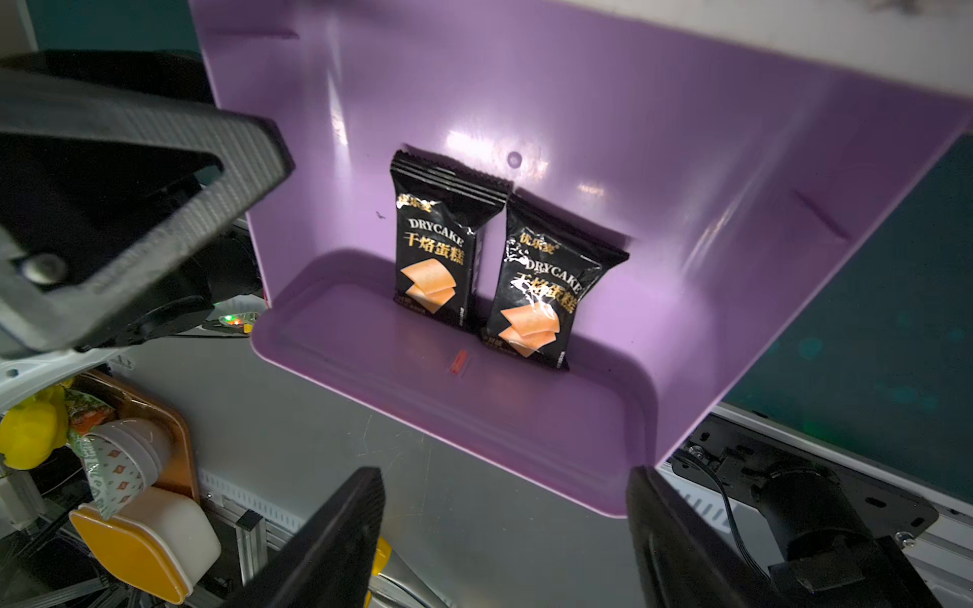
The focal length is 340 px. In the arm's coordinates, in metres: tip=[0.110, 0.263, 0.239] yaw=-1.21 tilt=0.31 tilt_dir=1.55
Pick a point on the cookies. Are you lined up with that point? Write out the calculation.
Cookies: pixel (543, 296)
Going straight down, the gripper lands at: (554, 324)
Gap right in the image: about -0.008 m
Gap up in the image: about 0.017 m
Image right, in the arm's axes = (cos(yaw), sin(yaw)) = (cos(-1.21), sin(-1.21)) = (0.353, -0.936)
Image up, in the arm's axes = (-sin(yaw), cos(yaw)) = (0.936, 0.353)
Move = gap right * image right + gap up * image up = -0.008 * (0.353, -0.936) + 0.017 * (0.936, 0.353) = (0.013, 0.013) m
New position = tip + move = (0.110, 0.263) + (0.013, 0.013) = (0.123, 0.276) m
Distance to move = sqrt(0.013^2 + 0.013^2) = 0.018 m
Lined up (within 0.02 m)? 0.018 < 0.02, so yes
